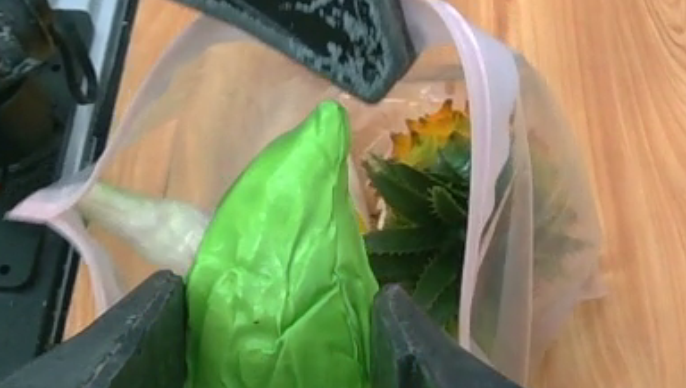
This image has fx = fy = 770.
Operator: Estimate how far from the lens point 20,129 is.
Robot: Along the camera's viewing axis, point 20,129 is 16.6 inches out.
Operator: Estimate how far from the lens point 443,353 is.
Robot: Along the camera's viewing axis, point 443,353 is 4.0 inches out.
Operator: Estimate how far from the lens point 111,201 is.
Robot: Along the camera's viewing axis, point 111,201 is 7.1 inches out.
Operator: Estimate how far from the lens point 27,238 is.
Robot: Along the camera's viewing axis, point 27,238 is 16.7 inches out.
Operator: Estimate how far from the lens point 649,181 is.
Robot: Along the camera's viewing axis, point 649,181 is 18.4 inches out.
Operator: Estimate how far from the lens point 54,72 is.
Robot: Along the camera's viewing axis, point 54,72 is 18.9 inches out.
